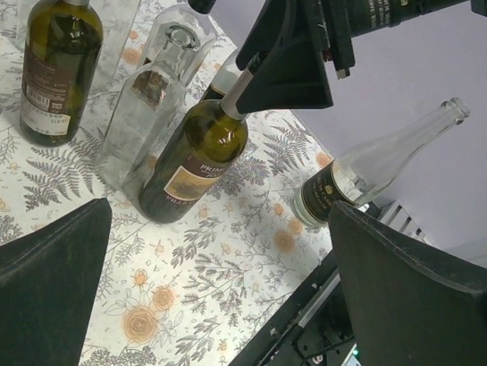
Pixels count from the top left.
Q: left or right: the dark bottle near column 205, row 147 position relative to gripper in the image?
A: left
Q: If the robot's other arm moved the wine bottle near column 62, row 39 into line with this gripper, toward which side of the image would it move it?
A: right
